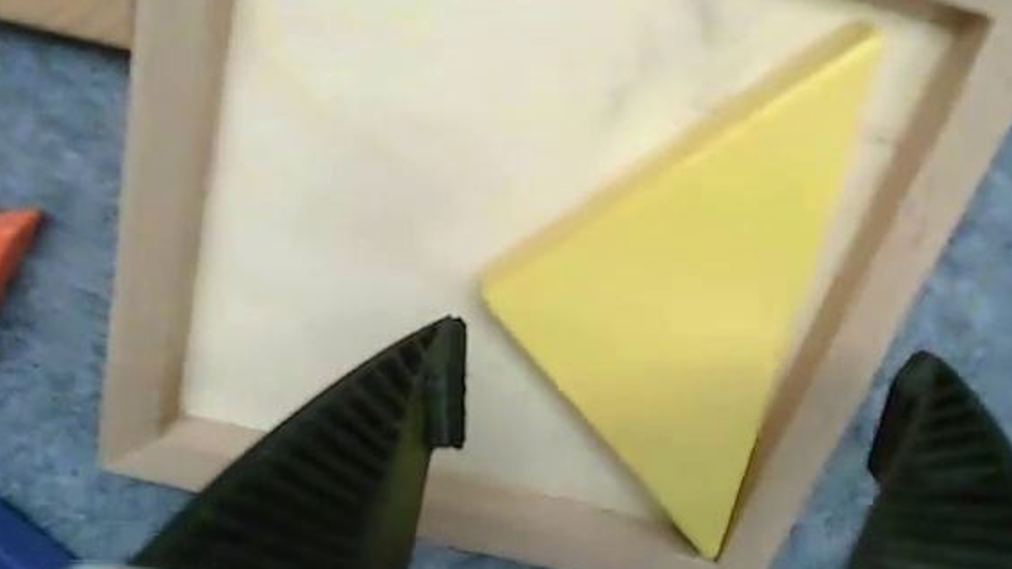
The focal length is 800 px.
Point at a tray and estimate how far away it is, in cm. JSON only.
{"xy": [181, 120], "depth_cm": 11.8}
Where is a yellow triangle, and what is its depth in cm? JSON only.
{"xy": [698, 298], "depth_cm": 12.4}
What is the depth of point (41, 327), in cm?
14.1
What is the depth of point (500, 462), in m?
0.143
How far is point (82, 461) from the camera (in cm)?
15.2
